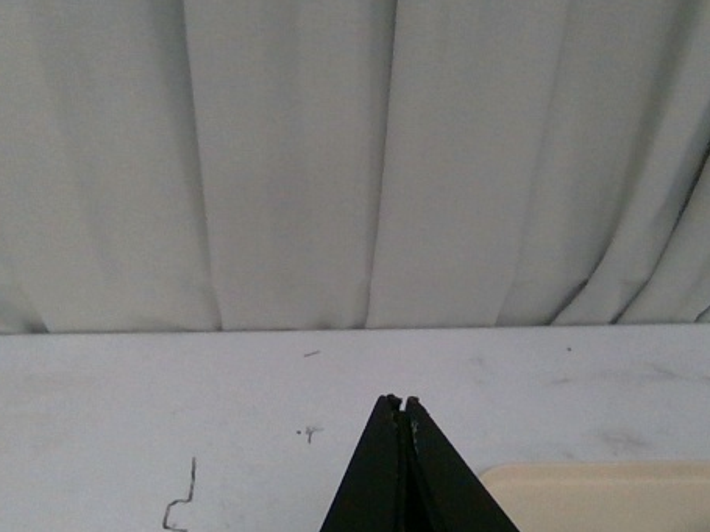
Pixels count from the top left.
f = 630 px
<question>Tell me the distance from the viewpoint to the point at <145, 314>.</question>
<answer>approx. 18.9 in</answer>
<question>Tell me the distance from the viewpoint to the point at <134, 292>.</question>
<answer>approx. 18.2 in</answer>
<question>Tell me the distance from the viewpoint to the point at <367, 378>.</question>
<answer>approx. 18.6 in</answer>
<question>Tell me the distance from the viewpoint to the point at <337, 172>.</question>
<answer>approx. 15.8 in</answer>
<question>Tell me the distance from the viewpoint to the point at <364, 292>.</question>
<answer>approx. 18.9 in</answer>
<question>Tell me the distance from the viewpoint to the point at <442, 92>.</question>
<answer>approx. 14.5 in</answer>
